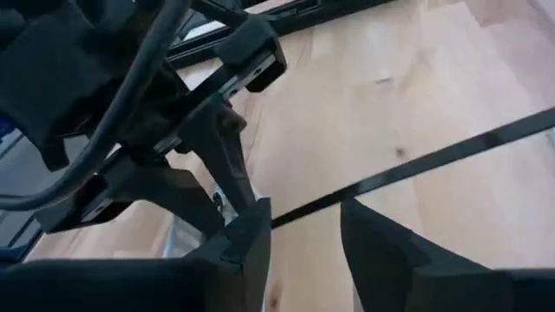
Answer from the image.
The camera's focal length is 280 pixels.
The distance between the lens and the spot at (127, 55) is 0.122 m.
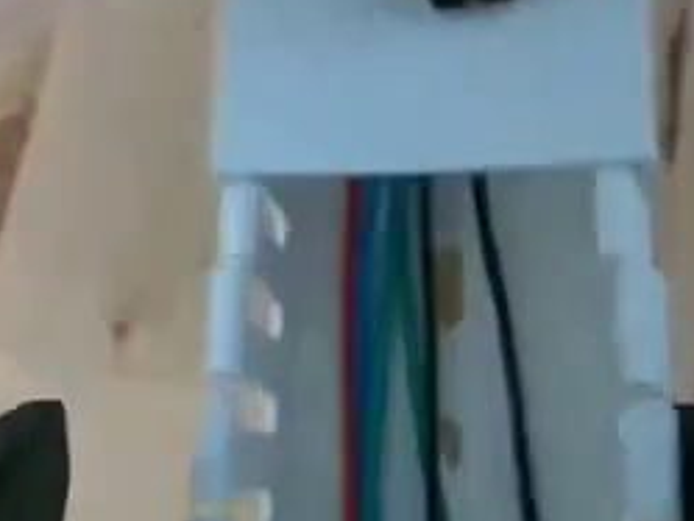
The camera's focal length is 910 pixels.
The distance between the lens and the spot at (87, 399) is 0.154 m.
